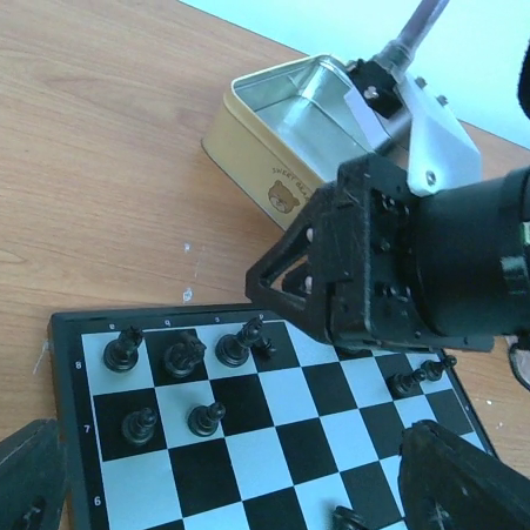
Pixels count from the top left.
What's the range from the camera to the black pawn at 120,353?
A. 12 centimeters B. 23 centimeters
B. 23 centimeters
Please determine how far apart the board at 306,441 and the black pawn at 120,353 are.
A. 8 centimeters B. 16 centimeters C. 11 centimeters D. 6 centimeters
C. 11 centimeters
What depth would a depth sensor at the camera report for the board at 306,441?
A. 14 centimeters B. 46 centimeters C. 8 centimeters D. 26 centimeters
D. 26 centimeters
